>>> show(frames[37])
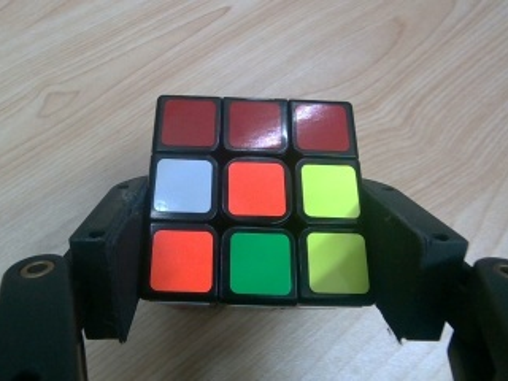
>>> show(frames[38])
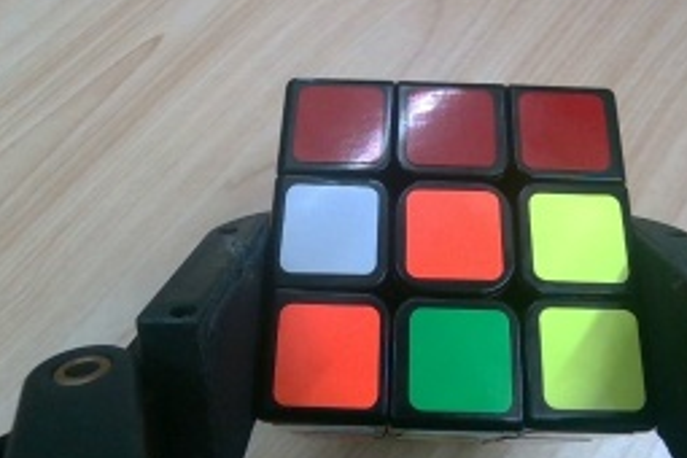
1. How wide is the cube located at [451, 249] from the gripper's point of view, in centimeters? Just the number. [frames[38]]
5.7
